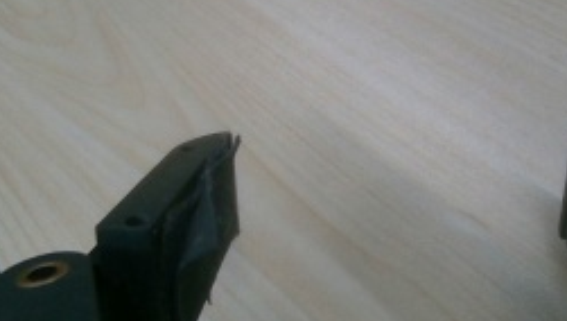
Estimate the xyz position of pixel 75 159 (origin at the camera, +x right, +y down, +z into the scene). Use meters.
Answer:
(-0.067, -0.001, 0.173)

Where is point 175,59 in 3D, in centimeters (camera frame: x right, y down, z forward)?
(-3.6, -3.4, 17.2)

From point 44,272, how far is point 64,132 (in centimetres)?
11.9

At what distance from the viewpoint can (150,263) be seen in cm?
6.9

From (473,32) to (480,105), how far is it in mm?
23

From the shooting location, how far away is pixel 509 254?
11.5 cm

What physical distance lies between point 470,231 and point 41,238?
0.131 meters

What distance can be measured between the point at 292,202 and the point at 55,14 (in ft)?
0.420

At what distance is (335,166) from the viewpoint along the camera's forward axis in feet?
0.456

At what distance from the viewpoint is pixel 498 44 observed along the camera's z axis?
0.433 ft

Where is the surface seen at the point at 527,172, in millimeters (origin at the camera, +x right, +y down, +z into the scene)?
(63, 3, 119)

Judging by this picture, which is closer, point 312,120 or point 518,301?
point 518,301

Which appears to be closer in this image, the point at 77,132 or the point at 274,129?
the point at 274,129

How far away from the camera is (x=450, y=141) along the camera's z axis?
0.422ft

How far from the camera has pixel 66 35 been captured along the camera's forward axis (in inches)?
7.66

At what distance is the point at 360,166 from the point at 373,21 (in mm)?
47

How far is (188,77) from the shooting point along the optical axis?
6.60 inches

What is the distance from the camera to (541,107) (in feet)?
0.401

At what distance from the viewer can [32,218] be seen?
17.2cm

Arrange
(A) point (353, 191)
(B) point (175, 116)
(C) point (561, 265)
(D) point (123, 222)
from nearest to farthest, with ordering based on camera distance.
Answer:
(D) point (123, 222)
(C) point (561, 265)
(A) point (353, 191)
(B) point (175, 116)

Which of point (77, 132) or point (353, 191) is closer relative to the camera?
point (353, 191)

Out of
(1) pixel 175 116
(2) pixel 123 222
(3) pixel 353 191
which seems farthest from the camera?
(1) pixel 175 116

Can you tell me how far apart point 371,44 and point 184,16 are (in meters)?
0.070
